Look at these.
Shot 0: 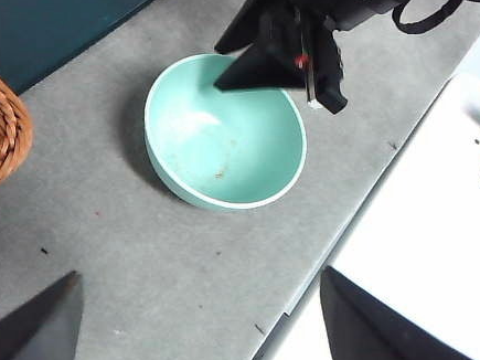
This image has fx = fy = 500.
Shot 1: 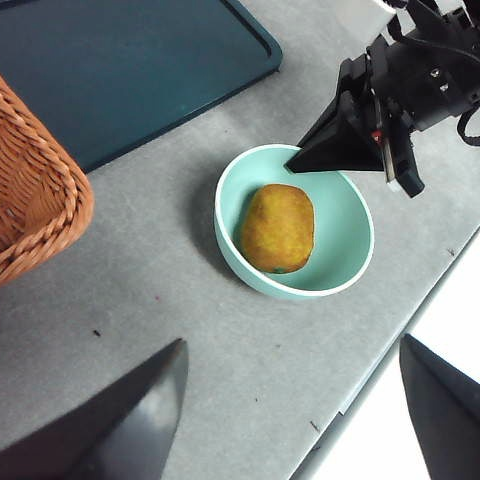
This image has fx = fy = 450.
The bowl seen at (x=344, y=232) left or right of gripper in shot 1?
Right
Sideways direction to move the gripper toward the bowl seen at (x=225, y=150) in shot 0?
Right
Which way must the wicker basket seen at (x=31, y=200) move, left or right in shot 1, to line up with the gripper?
Right
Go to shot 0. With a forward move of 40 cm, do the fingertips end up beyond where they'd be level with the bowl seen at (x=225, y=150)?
Yes
